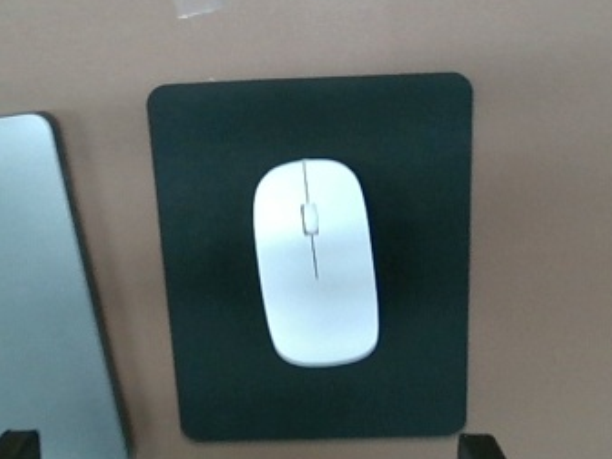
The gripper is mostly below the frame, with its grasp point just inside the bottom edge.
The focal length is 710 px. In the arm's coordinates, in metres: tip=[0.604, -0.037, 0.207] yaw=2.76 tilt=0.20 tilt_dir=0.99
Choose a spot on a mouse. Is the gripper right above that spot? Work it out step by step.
Mouse: at (312, 228)
Where the gripper would land: (290, 193)
Offset right in the image ≈ 0.011 m
Offset up in the image ≈ -0.017 m
Image right, in the arm's axes = (cos(yaw), sin(yaw)) = (cos(2.76), sin(2.76)) = (-0.928, 0.372)
Image up, in the arm's axes = (-sin(yaw), cos(yaw)) = (-0.372, -0.928)
Move = offset right · image right + offset up · image up = 0.011 · (-0.928, 0.372) + (-0.017) · (-0.372, -0.928) = (-0.004, 0.020) m
Goal = tip + move = (0.604, -0.037) + (-0.004, 0.020) = (0.600, -0.017) m
Length of the move = √((-0.004)² + 0.020²) = 0.02040 m
Lined up (within 0.02 m)? 0.02040 ≥ 0.02, so no
